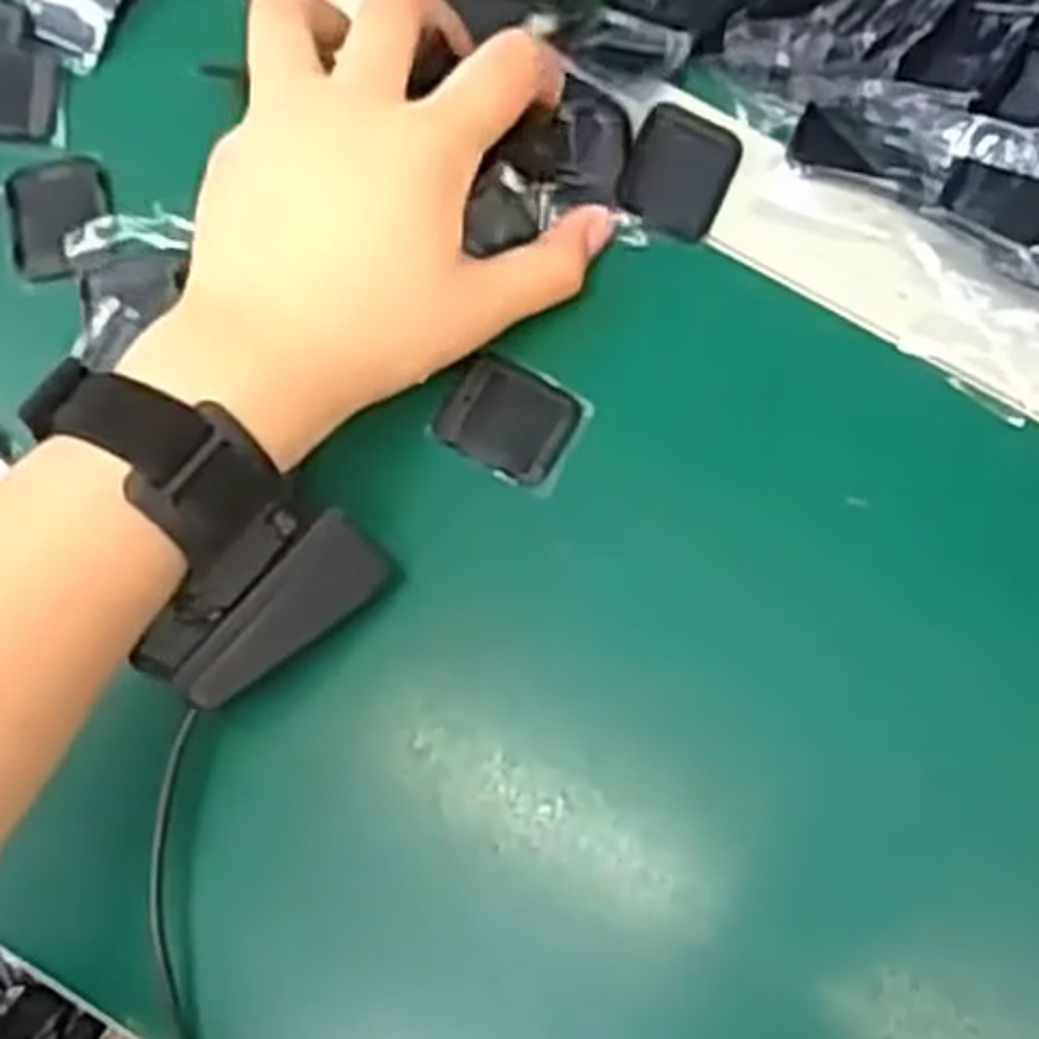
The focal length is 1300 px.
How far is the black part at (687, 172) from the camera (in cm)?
41.9
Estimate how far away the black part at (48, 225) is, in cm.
42.5
